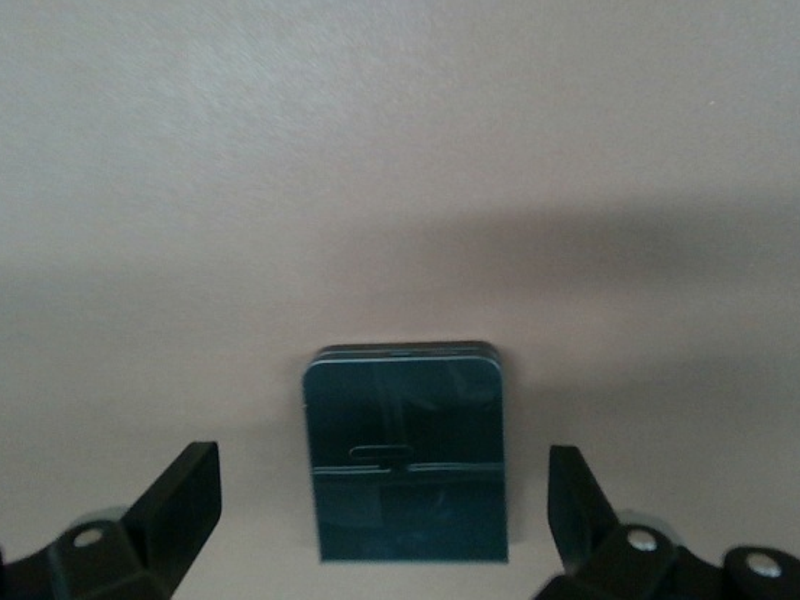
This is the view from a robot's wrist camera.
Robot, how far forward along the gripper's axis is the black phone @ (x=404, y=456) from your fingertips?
3.4 cm
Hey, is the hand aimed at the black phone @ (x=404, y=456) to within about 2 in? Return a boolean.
true
